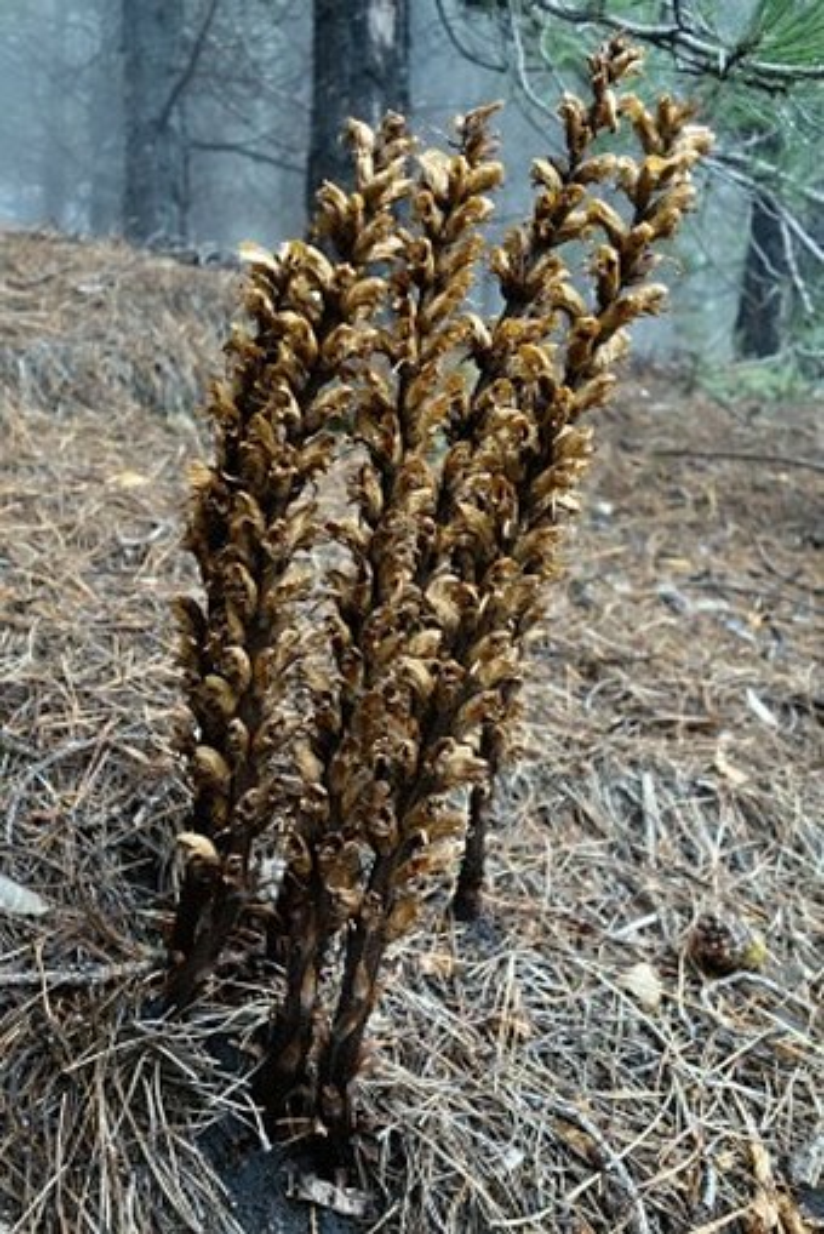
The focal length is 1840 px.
Input: Depth reading at the clump of parasitic plant?
1) 79 cm
2) 40 cm
3) 11 cm
4) 21 cm
Output: 1
Input: Camera distance of the fallen pine cone?
1) 103 cm
2) 64 cm
3) 40 cm
4) 164 cm
Output: 1
Input: Does the point at [495, 1007] fall at a range of less than 60 cm from the camera?
1) No
2) Yes
Output: 1
Input: Give me the direct distance from the clump of parasitic plant near [401, 544] to the fallen pine cone near [725, 946].
1) 37 cm
2) 62 cm
3) 104 cm
Output: 1
Input: Give the depth of the point at [66, 733] relative to the camera.
1) 379 cm
2) 158 cm
3) 245 cm
4) 102 cm
Output: 4
Input: depth of the point at [684, 672]
1) 131 cm
2) 89 cm
Output: 1
